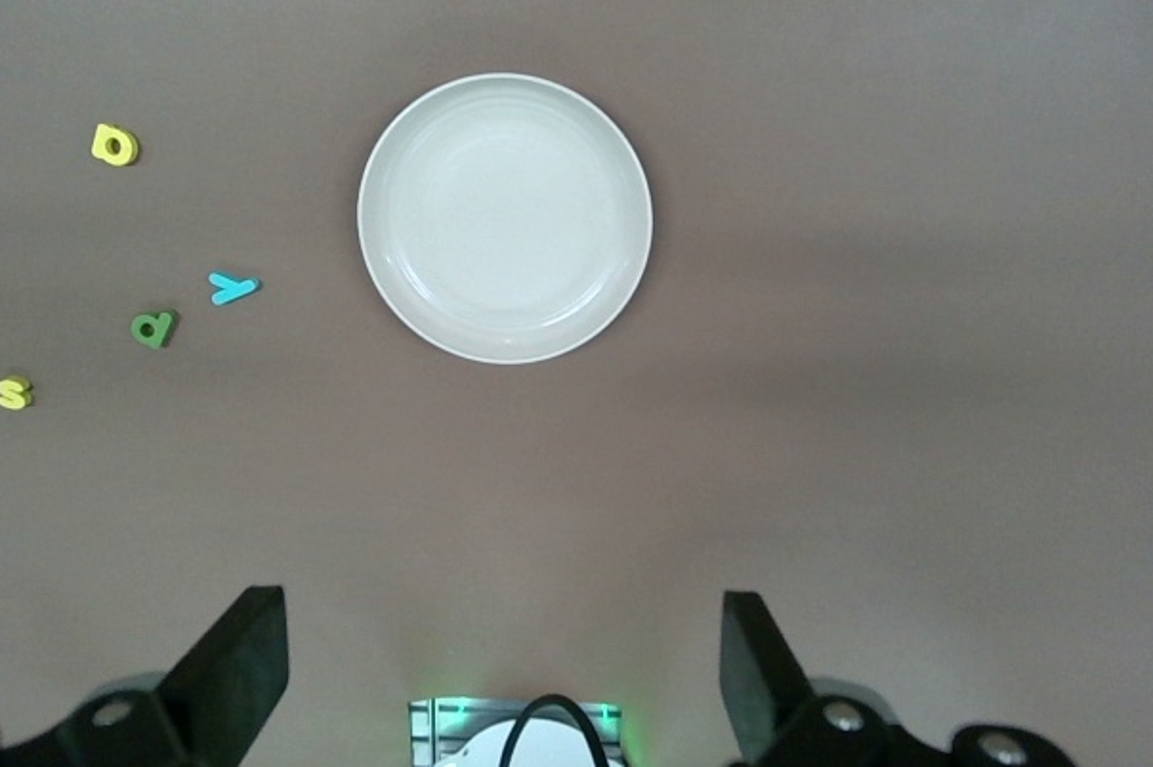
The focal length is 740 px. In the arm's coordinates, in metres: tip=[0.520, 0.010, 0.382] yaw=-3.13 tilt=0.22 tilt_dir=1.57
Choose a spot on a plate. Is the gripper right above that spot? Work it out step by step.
Plate: pixel (503, 210)
Where the gripper would land: (540, 247)
Gap right in the picture ≈ -0.026 m
Gap up in the picture ≈ 0.026 m
Picture right, in the arm's axes = (cos(yaw), sin(yaw)) = (cos(-3.13), sin(-3.13)) = (-1.000, -0.012)
Picture up, in the arm's axes = (-sin(yaw), cos(yaw)) = (0.012, -1.000)
Move = gap right · picture right + gap up · picture up = -0.026 · (-1.000, -0.012) + 0.026 · (0.012, -1.000) = (0.026, -0.026) m
Goal = tip + move = (0.520, 0.010) + (0.026, -0.026) = (0.546, -0.016) m
Length of the move = √(0.026² + (-0.026)²) = 0.037 m
Lined up (within 0.02 m)? 0.037 ≥ 0.02, so no
